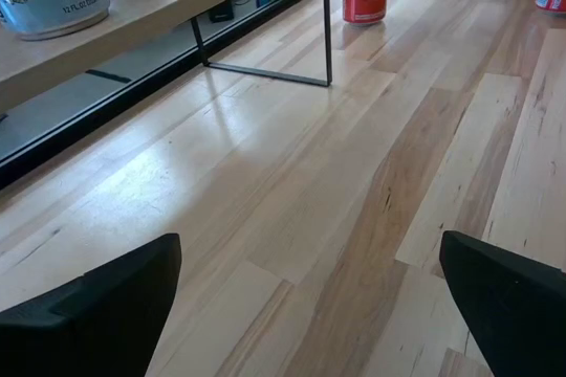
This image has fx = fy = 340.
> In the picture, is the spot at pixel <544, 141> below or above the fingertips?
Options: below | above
above
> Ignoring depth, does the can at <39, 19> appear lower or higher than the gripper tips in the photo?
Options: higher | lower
higher
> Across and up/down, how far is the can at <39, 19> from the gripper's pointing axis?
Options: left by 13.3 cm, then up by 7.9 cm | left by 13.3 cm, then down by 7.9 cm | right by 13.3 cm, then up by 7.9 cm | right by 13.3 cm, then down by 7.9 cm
left by 13.3 cm, then up by 7.9 cm
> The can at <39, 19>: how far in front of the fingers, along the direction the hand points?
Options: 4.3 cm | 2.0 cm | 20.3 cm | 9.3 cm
9.3 cm
